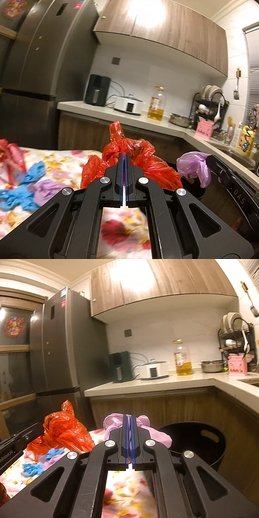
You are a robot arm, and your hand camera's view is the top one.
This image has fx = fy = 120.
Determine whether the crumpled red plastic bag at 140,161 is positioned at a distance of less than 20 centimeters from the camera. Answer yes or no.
Yes
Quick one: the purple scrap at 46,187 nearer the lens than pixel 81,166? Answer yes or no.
Yes
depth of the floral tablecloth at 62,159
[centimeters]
The camera is 42.5 centimeters from the floral tablecloth at 62,159.
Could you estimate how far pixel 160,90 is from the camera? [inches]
45.0 inches from the camera.
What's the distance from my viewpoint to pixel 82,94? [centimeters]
Around 123.7 centimeters.
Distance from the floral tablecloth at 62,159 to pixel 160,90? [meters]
Roughly 1.057 meters.
